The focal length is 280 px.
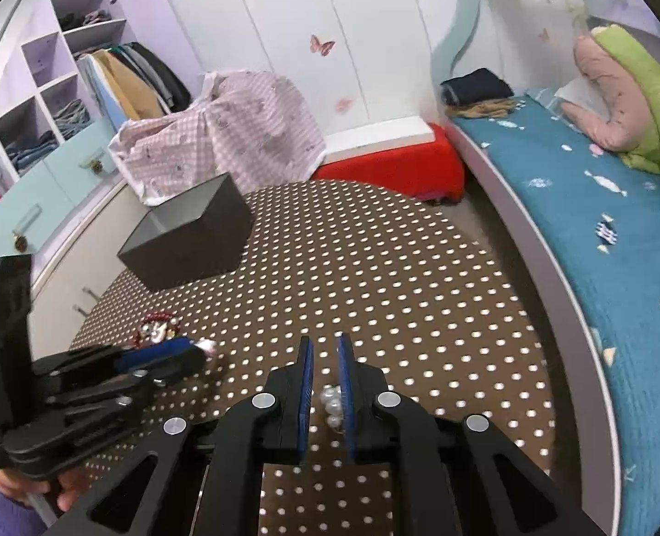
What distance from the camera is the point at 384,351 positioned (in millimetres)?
168

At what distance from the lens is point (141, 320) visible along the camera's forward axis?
0.902ft

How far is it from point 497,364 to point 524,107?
149.3 centimetres

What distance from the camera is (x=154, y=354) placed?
0.16 meters

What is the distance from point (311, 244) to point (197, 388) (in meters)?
0.16

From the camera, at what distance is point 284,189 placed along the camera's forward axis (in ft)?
1.21

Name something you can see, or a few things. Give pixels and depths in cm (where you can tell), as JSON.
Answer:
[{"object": "pearls", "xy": [332, 404], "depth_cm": 14.2}, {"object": "box", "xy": [189, 234], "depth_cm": 24.2}, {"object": "blue patterned cover", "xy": [579, 230]}]

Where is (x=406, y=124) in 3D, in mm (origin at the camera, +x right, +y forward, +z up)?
(378, 1243, 708)

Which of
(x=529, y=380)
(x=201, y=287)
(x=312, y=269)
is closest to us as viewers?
(x=529, y=380)

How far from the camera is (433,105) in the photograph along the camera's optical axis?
4.186 ft

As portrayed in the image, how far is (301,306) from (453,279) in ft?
0.38

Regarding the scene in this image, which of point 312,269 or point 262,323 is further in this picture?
point 312,269

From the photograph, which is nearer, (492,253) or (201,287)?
(201,287)

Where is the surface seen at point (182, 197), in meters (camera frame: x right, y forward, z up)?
(-0.183, 0.313, 0.089)

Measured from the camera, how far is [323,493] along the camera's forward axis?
0.378 ft

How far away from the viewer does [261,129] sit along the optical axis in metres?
0.92

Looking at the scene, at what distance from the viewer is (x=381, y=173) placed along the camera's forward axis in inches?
48.46

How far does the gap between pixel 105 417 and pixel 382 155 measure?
1270 millimetres
